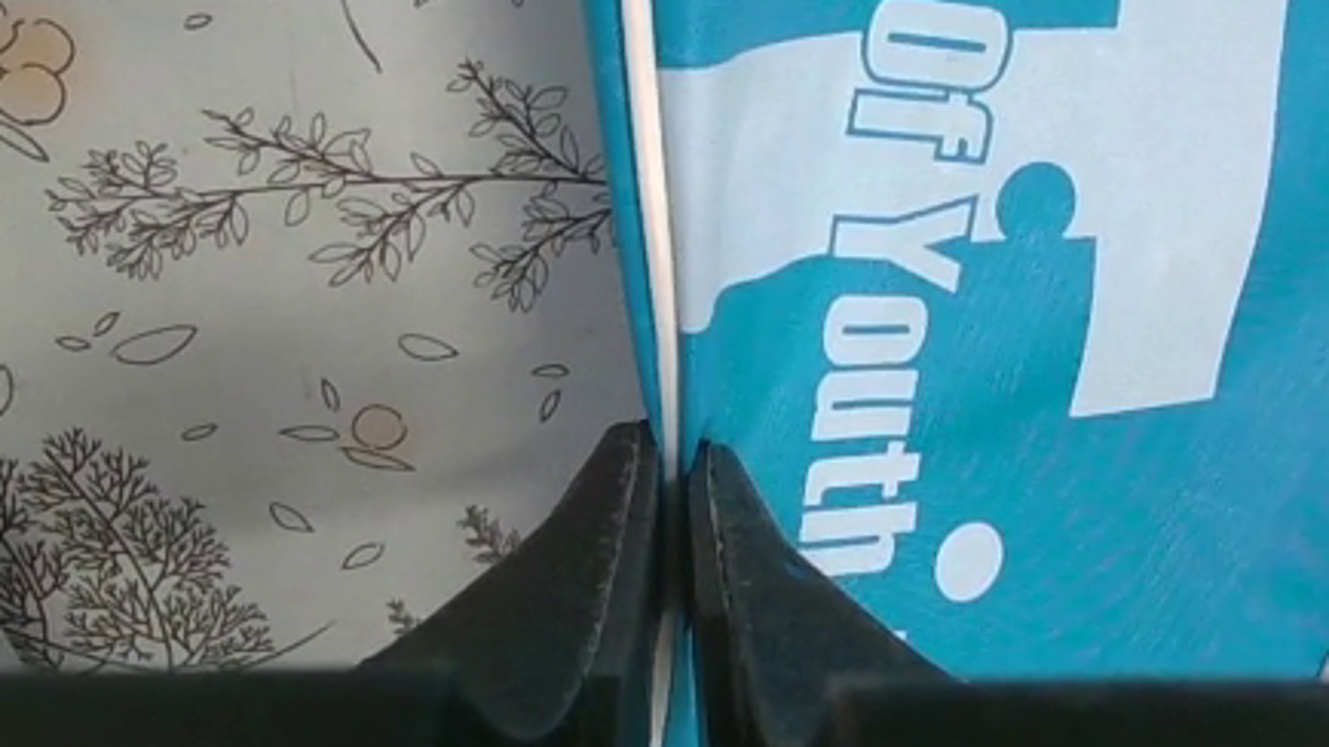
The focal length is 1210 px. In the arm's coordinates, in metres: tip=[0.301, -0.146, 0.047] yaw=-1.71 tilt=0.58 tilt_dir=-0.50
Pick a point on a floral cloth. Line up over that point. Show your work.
Floral cloth: at (169, 154)
Where the gripper would land: (675, 465)
Offset right in the picture ≈ -0.059 m
Offset up in the picture ≈ 0.035 m
Picture right, in the arm's axes = (cos(yaw), sin(yaw)) = (cos(-1.71), sin(-1.71)) = (-0.139, -0.990)
Picture up, in the arm's axes = (-sin(yaw), cos(yaw)) = (0.990, -0.139)
Move = offset right * picture right + offset up * picture up = -0.059 * (-0.139, -0.990) + 0.035 * (0.990, -0.139) = (0.043, 0.054) m
Target = tip + move = (0.301, -0.146) + (0.043, 0.054) = (0.344, -0.092) m
Length of the move = sqrt(0.043^2 + 0.054^2) = 0.069 m
Already lined up (within 0.02 m)? 0.069 >= 0.02, so no
